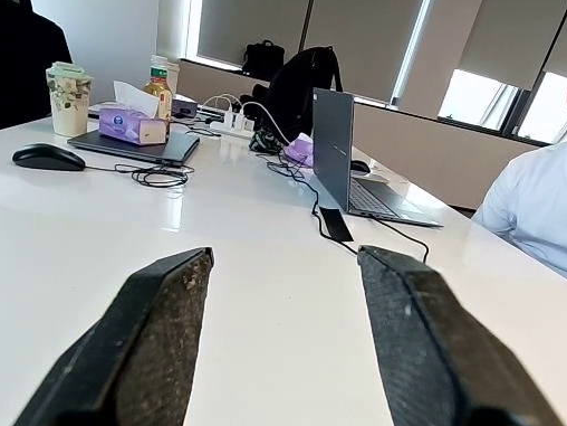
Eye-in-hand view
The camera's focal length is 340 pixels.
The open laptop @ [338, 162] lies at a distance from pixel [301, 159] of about 31.2 cm.
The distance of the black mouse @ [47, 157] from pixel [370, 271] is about 65.5 cm.
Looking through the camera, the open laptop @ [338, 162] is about 75.2 cm away.
